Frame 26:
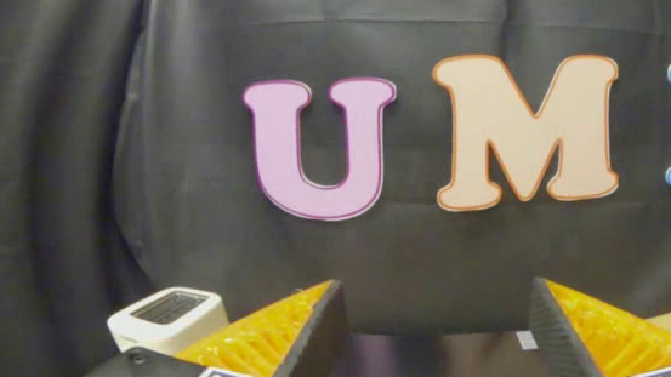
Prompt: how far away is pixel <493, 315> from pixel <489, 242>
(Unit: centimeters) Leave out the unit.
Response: 17.9

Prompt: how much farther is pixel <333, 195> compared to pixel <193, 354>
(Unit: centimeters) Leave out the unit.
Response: 62.4

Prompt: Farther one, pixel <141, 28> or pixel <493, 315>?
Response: pixel <141, 28>

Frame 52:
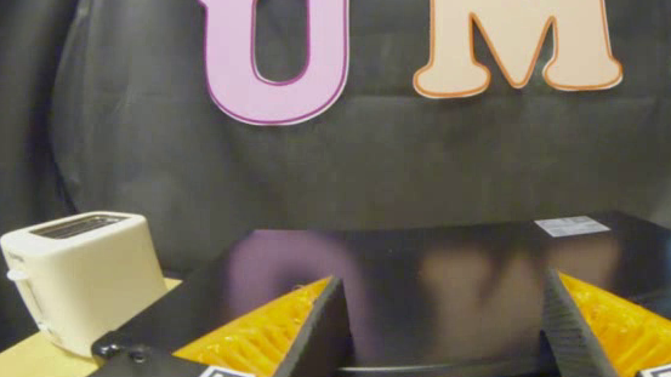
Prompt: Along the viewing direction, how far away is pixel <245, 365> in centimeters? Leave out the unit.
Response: 9.7

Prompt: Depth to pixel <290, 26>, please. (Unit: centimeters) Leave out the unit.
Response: 57.1

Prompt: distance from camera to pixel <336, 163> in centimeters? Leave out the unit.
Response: 59.6

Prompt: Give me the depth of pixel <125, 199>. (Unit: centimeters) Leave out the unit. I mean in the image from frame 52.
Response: 70.2

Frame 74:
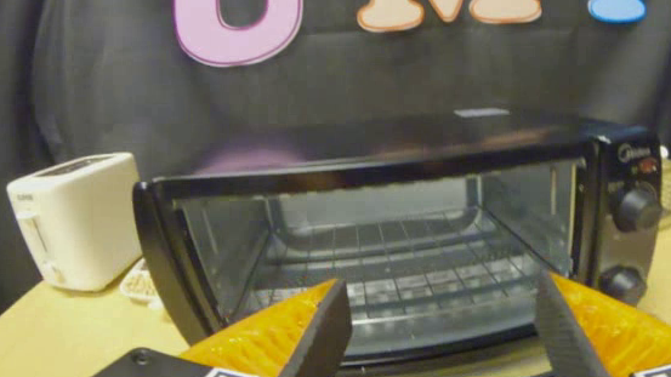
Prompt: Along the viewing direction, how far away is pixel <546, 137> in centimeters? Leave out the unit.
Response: 20.7

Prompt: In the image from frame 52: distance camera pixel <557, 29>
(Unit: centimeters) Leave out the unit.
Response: 48.5

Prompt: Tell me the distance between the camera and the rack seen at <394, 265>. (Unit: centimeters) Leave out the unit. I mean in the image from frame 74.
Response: 36.5

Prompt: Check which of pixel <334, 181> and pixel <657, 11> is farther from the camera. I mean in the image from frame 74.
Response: pixel <657, 11>

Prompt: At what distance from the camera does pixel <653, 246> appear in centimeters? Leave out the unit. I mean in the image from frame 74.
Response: 21.2

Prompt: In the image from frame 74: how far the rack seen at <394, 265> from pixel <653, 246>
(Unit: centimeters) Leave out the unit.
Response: 22.5

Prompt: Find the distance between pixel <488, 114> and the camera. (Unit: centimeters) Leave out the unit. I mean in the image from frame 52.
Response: 53.6

